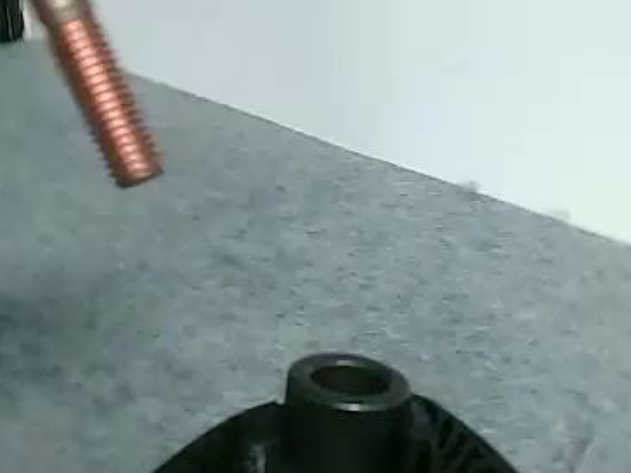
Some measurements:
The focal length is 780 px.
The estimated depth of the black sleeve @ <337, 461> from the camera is 4.5 in.
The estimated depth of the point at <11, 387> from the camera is 12.6 in.
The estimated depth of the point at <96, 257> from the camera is 16.2 in.
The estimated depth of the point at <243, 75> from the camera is 24.1 in.
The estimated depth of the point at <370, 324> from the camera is 14.6 in.
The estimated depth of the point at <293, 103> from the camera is 23.2 in.
